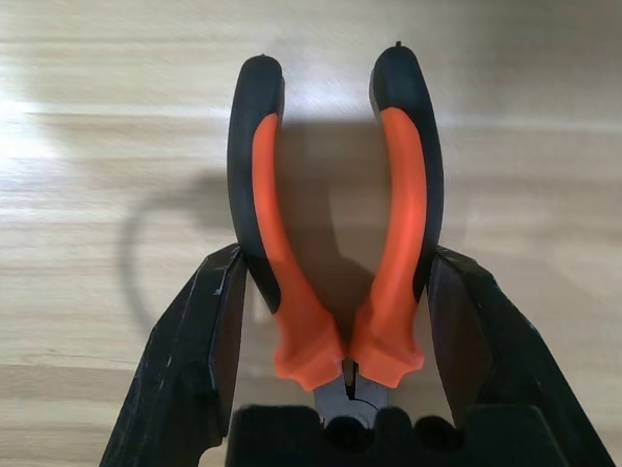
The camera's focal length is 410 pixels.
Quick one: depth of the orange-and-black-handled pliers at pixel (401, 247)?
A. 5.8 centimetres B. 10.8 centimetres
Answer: B
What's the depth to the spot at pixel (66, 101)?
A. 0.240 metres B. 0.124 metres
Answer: B
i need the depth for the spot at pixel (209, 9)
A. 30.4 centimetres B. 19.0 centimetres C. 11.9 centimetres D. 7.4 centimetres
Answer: C
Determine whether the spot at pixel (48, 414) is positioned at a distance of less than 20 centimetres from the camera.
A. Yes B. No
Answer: A
